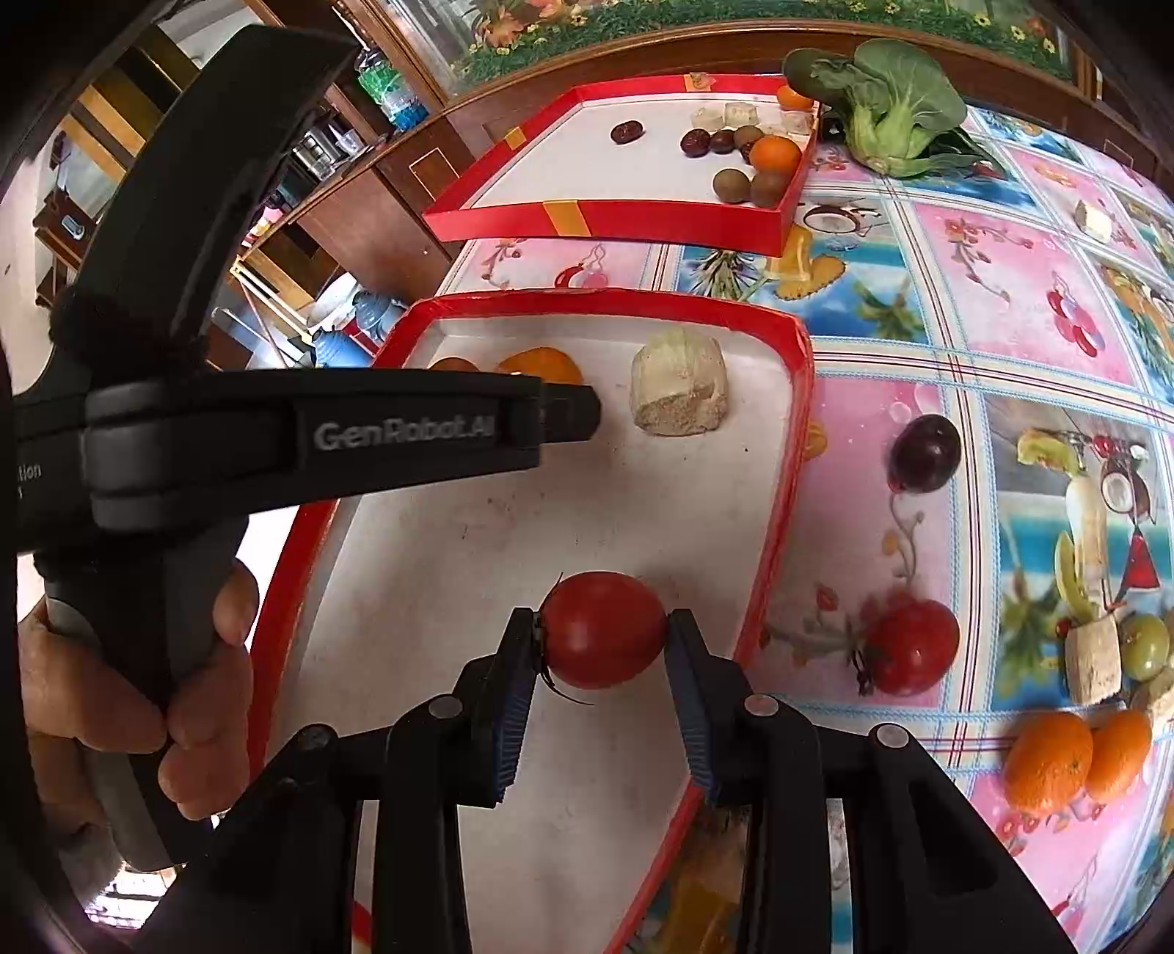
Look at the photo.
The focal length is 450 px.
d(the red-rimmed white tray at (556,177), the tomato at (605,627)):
34.2 centimeters
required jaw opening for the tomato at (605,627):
3.1 centimeters
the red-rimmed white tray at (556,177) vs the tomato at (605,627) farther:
the red-rimmed white tray
